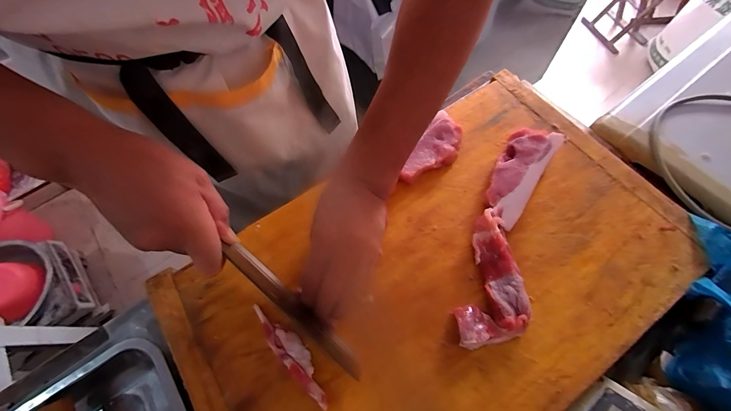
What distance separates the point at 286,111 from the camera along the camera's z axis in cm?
44.2

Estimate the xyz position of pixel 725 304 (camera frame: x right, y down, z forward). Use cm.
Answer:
(34.8, 9.6, 30.5)

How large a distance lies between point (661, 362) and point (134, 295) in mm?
1661

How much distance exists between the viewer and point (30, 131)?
22.4 cm

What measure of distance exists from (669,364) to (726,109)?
39.8 cm

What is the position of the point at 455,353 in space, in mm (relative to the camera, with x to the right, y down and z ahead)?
(94, 156, 332)

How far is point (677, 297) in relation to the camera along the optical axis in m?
0.344

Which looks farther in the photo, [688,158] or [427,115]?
[688,158]

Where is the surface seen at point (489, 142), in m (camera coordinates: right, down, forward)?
(0.173, -0.087, 0.439)

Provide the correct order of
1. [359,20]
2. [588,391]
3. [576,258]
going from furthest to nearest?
1. [359,20]
2. [576,258]
3. [588,391]

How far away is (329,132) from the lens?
0.548m

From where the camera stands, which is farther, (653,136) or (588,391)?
(653,136)

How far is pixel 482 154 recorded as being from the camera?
432mm

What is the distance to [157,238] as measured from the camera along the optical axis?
24.9 centimetres

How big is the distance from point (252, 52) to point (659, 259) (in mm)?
519

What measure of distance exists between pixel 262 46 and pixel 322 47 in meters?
0.103

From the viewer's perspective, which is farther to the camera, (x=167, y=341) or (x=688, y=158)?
(x=688, y=158)

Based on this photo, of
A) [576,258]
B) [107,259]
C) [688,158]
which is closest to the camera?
[576,258]

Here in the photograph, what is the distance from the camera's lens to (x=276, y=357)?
1.091ft

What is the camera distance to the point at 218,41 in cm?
26.0

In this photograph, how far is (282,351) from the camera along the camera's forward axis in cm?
32.8

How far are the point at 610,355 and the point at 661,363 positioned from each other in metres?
0.049

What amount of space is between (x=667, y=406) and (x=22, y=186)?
2230mm
